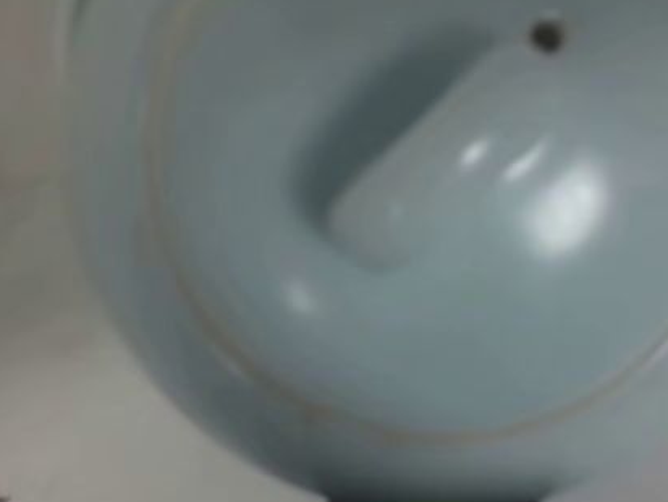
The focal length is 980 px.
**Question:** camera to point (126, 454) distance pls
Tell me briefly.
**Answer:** Somewhere near 322 millimeters.

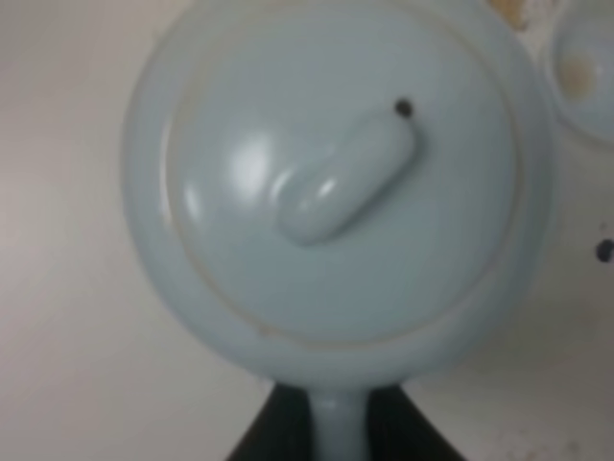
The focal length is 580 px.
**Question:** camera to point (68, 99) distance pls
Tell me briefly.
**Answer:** Somewhere near 229 millimeters.

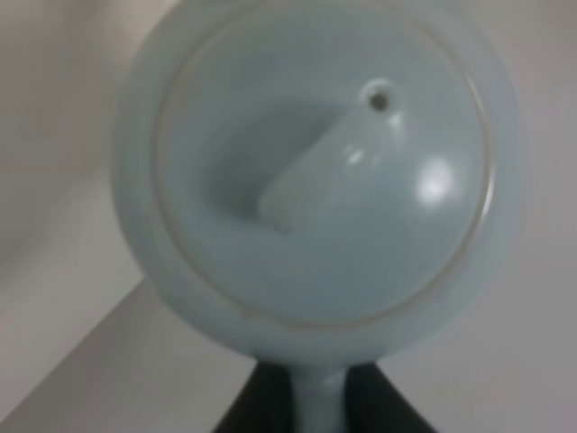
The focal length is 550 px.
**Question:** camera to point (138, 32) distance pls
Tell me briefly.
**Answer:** Somewhere near 206 millimeters.

